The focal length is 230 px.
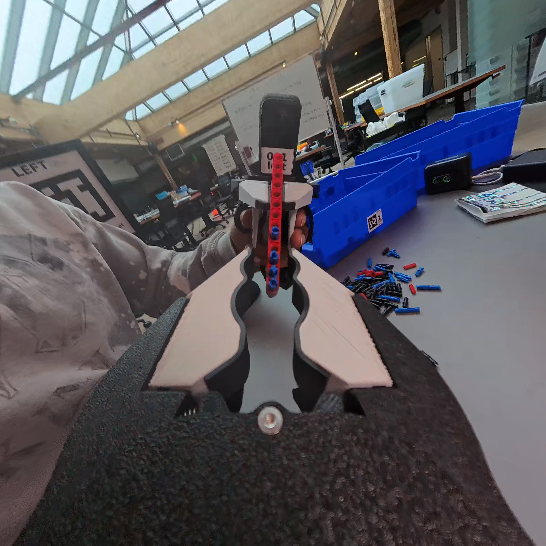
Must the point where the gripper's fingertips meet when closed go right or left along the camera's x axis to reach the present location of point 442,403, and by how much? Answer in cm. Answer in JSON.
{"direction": "right", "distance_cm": 4.4}

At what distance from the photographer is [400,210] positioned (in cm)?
45.3

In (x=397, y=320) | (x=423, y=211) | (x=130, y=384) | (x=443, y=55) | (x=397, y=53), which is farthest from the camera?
(x=443, y=55)

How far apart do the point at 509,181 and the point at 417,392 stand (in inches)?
22.00

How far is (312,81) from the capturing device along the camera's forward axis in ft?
6.769

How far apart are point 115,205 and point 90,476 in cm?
85.9

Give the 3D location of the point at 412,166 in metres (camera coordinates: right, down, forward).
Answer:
(0.262, -0.199, 0.430)

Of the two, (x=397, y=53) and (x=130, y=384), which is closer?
(x=130, y=384)

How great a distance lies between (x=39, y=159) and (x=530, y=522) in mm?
964

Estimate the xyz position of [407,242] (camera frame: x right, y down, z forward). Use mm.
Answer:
(219, -49, 372)

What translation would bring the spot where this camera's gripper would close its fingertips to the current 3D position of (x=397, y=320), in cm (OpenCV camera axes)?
(13.6, 6.6, 9.6)

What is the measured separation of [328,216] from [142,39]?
7.208 metres

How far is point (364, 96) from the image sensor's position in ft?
14.871

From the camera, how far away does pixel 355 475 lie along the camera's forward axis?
0.143ft

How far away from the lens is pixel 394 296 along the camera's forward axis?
28.1cm

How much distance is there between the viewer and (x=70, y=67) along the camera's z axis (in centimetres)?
443.3

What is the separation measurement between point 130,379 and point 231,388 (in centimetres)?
2.9

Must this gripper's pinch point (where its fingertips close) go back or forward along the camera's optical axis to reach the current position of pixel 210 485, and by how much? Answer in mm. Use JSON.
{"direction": "back", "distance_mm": 110}

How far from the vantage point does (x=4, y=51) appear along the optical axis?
12.875 feet

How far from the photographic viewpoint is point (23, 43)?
3.996 m

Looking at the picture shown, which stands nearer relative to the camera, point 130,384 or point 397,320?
point 130,384

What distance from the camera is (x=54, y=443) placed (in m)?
0.210

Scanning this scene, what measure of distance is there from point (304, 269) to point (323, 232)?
0.263m

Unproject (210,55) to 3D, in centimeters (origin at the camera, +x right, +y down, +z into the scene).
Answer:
(-119.7, -416.3, 437.5)

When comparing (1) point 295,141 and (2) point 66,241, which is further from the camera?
(2) point 66,241

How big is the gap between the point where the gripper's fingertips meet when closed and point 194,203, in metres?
5.050

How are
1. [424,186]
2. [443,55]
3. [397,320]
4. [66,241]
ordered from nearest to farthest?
1. [397,320]
2. [66,241]
3. [424,186]
4. [443,55]
